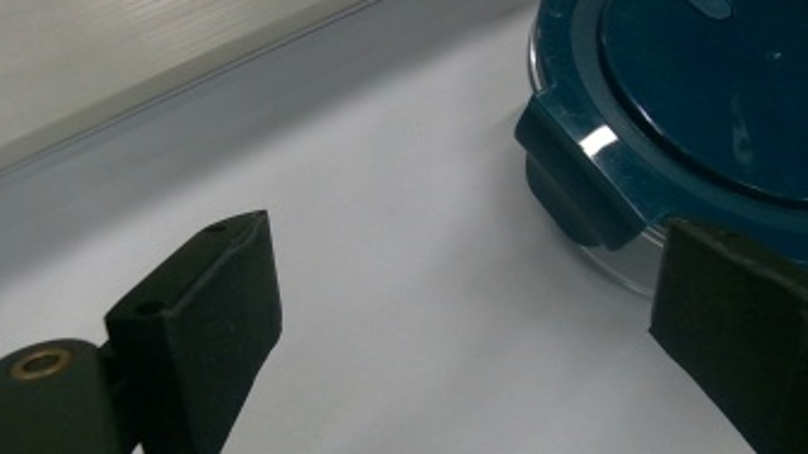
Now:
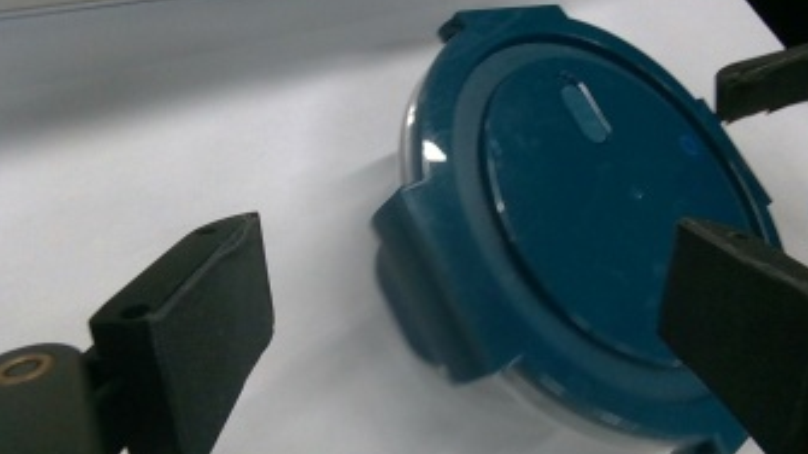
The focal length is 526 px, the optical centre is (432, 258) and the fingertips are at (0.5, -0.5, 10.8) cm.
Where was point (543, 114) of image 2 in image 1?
[659, 7]
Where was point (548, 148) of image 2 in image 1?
[669, 34]
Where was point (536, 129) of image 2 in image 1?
[653, 21]
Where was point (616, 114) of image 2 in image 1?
out of view
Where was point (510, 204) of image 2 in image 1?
[635, 87]
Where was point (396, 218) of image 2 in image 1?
[534, 122]
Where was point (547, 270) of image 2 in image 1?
[685, 136]
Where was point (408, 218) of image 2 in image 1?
[543, 118]
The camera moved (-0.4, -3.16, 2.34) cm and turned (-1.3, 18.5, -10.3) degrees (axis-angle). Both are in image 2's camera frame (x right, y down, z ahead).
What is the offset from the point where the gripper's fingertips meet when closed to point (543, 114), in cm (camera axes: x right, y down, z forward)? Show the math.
Match in image 1: (659, 7)
Lens distortion: small
Without the rotation = (659, 7) rotated by (1.3, -18.5, 10.3) degrees = (516, 42)
Parallax in y = 42 - 114 = -72 px
Pixels from centre = 42 - 258 = -216 px
Depth = (focal length · move down - pixels from centre · move ahead) / parallax = (526 · (-3.16) - (-216) · 2.34) / (-72) = (-1662.16 - (-505.44)) / (-72) = -1156.72 / (-72) = 16.1 cm
Right of the camera = (x - centre x) · depth / focal length = (543 - 432) · 16.1 / 526 = 3.4 cm
Down from the camera = (y - centre y) · depth / focal length = (114 - 258) · 16.1 / 526 = -4.4 cm
Offset = (right, down, depth) - fingertips = (3.4, -4.4, 16.1) - (0.5, -0.5, 10.8) = (2.9, -3.9, 5.3) cm
If I closed now, would that point be between the fingertips? no
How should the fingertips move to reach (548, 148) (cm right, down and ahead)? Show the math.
Match in image 1: (669, 34)
Lens distortion: small
Without the rotation = (669, 34) rotated by (1.3, -18.5, 10.3) degrees = (520, 69)
Parallax in y = 69 - 148 = -79 px
Pixels from centre = 69 - 258 = -189 px
Depth = (focal length · move down - pixels from centre · move ahead) / parallax = (526 · (-3.16) - (-189) · 2.34) / (-79) = (-1662.16 - (-442.26)) / (-79) = -1219.9 / (-79) = 15.4 cm
Right of the camera = (x - centre x) · depth / focal length = (548 - 432) · 15.4 / 526 = 3.4 cm
Down from the camera = (y - centre y) · depth / focal length = (148 - 258) · 15.4 / 526 = -3.2 cm
Offset = (right, down, depth) - fingertips = (3.4, -3.2, 15.4) - (0.5, -0.5, 10.8) = (2.9, -2.7, 4.6) cm
If I closed now, would that point be between the fingertips? no
